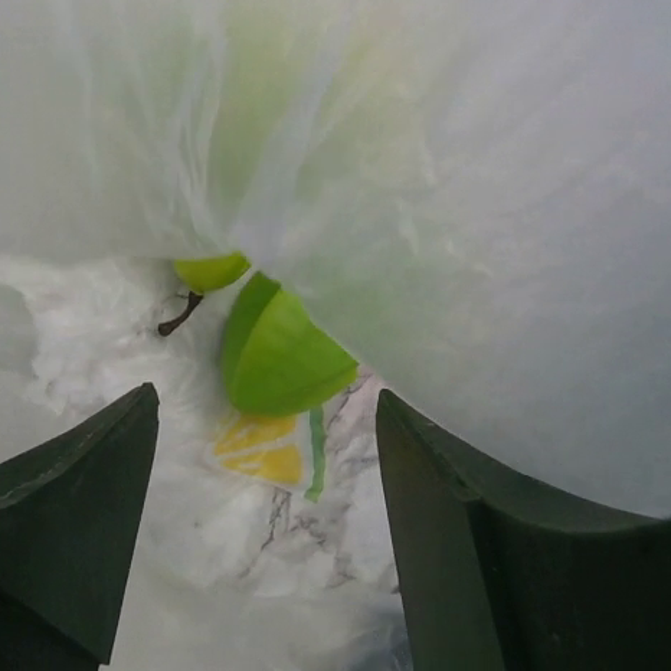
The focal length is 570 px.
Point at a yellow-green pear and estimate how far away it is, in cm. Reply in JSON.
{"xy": [212, 272], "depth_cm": 20.3}
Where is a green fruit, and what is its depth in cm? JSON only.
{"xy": [280, 357], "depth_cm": 19.1}
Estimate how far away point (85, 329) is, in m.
0.19
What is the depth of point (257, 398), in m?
0.20
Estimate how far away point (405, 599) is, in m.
0.11
